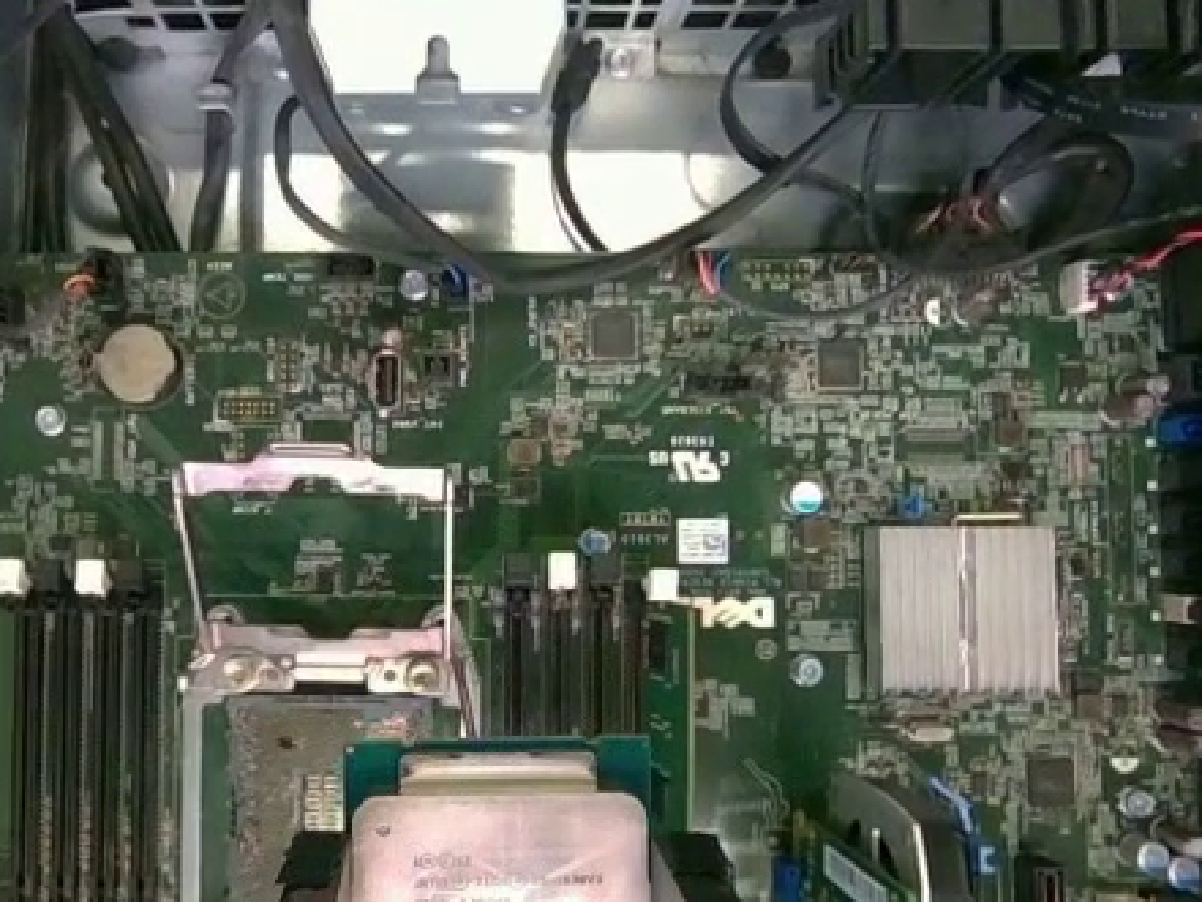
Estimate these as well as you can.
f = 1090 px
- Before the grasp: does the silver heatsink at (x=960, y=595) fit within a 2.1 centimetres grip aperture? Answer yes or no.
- No
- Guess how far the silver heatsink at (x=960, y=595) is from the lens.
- Its depth is about 265 millimetres.
